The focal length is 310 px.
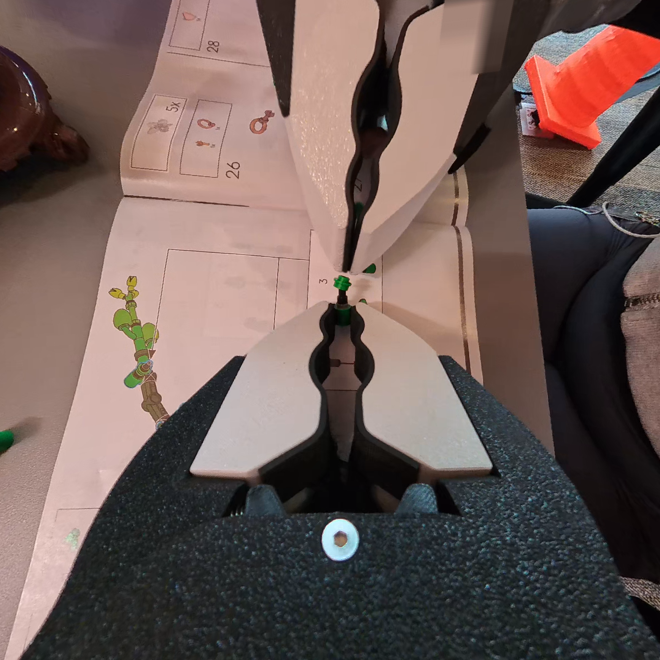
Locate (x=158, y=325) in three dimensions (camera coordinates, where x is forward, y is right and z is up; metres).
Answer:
(0.139, -0.075, 0.002)

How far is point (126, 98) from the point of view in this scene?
0.169 metres

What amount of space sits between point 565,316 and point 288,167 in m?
0.301

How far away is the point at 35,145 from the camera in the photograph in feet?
0.461

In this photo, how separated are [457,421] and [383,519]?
1.25 inches

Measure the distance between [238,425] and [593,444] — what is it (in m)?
0.316

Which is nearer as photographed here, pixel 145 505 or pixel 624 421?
pixel 145 505

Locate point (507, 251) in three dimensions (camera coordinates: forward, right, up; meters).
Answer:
(0.162, 0.097, 0.043)

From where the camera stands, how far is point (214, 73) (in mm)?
178

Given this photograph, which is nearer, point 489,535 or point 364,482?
point 489,535

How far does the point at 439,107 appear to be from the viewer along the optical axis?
0.098 metres

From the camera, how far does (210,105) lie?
0.560 ft

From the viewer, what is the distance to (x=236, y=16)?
191mm

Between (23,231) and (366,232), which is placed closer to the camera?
(366,232)

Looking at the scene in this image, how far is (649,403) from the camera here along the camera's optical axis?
19.8cm

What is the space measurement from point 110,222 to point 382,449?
162 mm

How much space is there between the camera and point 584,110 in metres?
0.989

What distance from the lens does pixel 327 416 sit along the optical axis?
0.252ft

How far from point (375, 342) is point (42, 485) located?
0.136 meters

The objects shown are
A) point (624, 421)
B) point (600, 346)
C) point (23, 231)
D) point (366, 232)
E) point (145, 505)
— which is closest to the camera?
point (145, 505)

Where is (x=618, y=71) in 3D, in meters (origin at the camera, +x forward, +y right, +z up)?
(0.891, 0.880, 0.784)

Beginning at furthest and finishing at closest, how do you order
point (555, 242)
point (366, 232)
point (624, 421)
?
point (555, 242), point (624, 421), point (366, 232)

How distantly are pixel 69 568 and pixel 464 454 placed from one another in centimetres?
14.3
